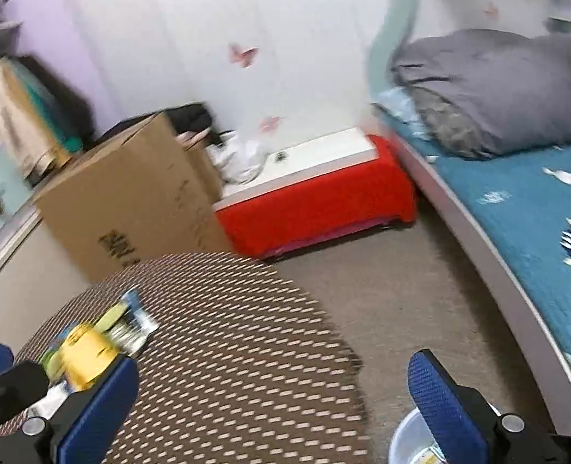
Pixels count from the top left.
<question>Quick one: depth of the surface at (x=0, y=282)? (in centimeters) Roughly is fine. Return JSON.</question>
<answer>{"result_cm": 70}</answer>
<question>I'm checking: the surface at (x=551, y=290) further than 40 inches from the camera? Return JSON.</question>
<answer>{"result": false}</answer>
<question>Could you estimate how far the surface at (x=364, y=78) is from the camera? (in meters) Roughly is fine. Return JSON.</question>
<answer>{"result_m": 1.39}</answer>
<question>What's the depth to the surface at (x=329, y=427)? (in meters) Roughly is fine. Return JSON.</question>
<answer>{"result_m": 0.21}</answer>
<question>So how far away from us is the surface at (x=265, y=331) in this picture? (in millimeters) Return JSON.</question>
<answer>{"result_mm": 301}</answer>
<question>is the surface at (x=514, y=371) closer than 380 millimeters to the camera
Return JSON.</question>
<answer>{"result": false}</answer>
